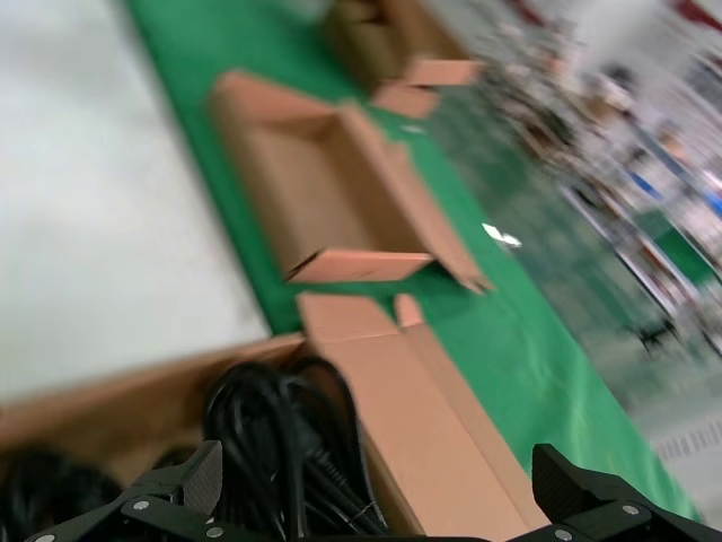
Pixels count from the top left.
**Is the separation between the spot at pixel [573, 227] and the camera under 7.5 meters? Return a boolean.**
true

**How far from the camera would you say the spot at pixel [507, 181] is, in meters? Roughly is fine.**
3.31

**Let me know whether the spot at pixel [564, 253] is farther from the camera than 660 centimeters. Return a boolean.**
false

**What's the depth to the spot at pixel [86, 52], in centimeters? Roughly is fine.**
43

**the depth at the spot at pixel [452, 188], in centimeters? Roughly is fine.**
83

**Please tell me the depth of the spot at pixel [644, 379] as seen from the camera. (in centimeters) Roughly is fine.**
255

